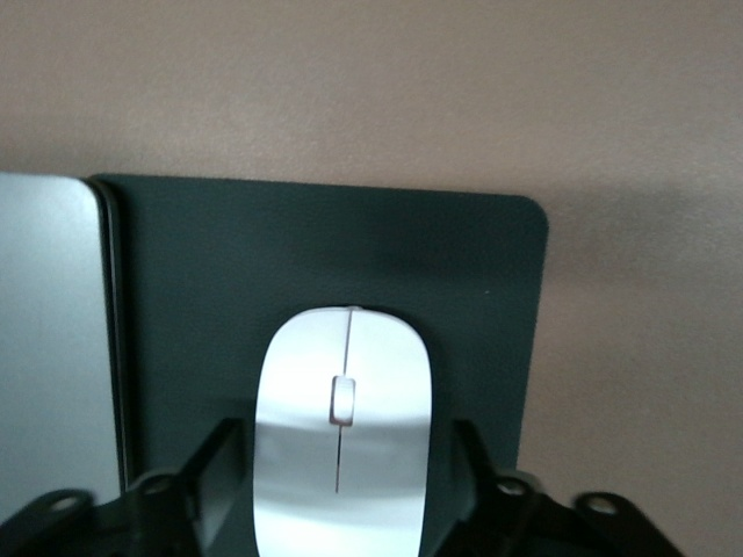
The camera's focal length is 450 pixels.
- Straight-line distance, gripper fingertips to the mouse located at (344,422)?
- around 0.022m
